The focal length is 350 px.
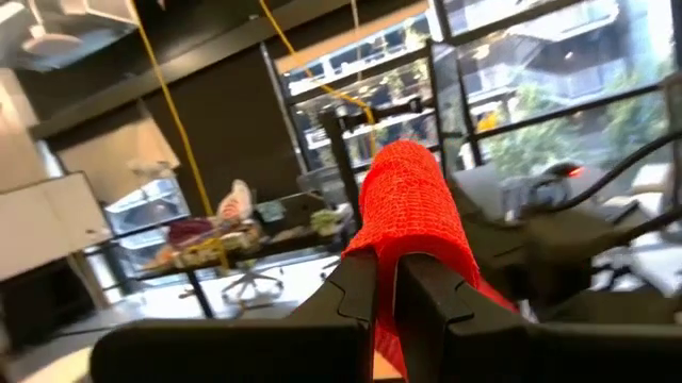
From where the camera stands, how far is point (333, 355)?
35 mm

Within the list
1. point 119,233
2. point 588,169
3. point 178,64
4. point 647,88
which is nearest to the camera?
point 588,169

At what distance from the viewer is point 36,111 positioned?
373.9 centimetres

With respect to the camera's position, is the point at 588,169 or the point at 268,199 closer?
the point at 588,169

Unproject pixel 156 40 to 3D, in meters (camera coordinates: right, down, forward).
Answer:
(-1.836, -1.507, 3.331)

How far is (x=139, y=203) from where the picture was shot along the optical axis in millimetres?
3801

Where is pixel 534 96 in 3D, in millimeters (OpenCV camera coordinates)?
(1662, -863, 2982)

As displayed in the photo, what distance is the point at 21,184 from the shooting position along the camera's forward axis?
3.601 meters

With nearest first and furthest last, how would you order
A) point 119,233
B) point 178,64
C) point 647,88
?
1. point 647,88
2. point 178,64
3. point 119,233

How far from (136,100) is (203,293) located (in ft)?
7.149

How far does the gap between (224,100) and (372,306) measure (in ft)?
12.049

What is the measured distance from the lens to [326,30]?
10.191ft

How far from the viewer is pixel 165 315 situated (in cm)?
346.3

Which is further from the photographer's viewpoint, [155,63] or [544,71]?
[155,63]

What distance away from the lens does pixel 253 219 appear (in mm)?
2553

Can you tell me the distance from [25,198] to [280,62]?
2910 millimetres

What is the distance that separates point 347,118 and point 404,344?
3.379 feet

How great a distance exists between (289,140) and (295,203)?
122.3cm

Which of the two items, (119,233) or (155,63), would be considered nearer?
(155,63)

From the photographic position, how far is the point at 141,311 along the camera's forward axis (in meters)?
3.723

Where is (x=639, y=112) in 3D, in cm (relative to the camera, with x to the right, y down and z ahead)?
(247.5, -69.3, 284.7)

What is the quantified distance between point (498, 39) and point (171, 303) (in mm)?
4145

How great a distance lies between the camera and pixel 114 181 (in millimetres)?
3783
